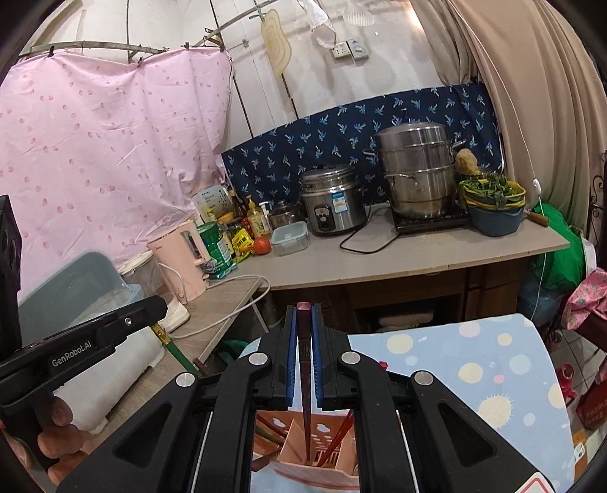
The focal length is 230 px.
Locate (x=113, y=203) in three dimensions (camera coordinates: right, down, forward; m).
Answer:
(-0.656, -0.174, 0.590)

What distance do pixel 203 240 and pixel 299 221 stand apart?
0.476m

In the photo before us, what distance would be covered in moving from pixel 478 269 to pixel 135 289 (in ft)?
3.321

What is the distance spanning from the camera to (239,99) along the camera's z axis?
110.4cm

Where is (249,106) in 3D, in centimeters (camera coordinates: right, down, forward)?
(-31.9, -84.2, 111.8)

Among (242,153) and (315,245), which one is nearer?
(315,245)

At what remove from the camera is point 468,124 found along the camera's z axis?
0.740 m

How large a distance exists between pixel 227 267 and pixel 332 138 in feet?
2.456

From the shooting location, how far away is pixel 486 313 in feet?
2.285

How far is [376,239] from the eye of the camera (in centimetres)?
80.3

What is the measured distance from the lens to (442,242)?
65.4 centimetres

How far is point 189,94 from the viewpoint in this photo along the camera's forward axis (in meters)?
0.850

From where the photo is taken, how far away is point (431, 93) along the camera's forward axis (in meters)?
0.766

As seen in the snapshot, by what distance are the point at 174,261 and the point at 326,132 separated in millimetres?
855

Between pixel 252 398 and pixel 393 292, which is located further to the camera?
pixel 393 292

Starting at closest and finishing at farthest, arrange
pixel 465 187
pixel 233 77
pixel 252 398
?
pixel 252 398 < pixel 465 187 < pixel 233 77

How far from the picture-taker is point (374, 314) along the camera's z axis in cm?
107.6

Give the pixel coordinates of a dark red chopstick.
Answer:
[304,364]
